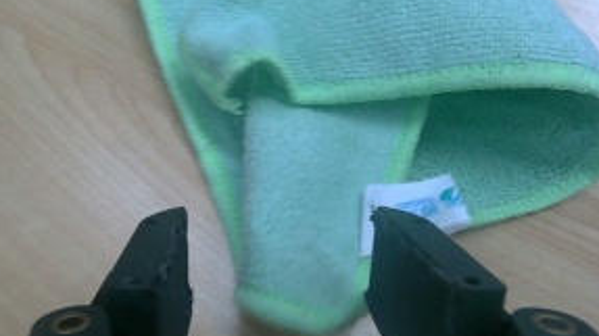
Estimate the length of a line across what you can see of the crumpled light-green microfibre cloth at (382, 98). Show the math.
Physical span: about 12.3 cm
Opposite edges: (200, 159), (581, 33)
Span in the image = sqrt((581 - 200)^2 + (159 - 33)^2) = 401 px
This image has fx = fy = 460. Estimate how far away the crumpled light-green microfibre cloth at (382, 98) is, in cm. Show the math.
Depth = focal length * physical span / span in the image = 460 * 12.3 / 401 = 14.1 cm
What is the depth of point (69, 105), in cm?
18.1
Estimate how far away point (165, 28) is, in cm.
18.8
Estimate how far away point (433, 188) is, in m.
0.152
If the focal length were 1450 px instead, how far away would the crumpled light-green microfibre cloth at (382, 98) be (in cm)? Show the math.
Depth = focal length * physical span / span in the image = 1450 * 12.3 / 401 = 44.5 cm
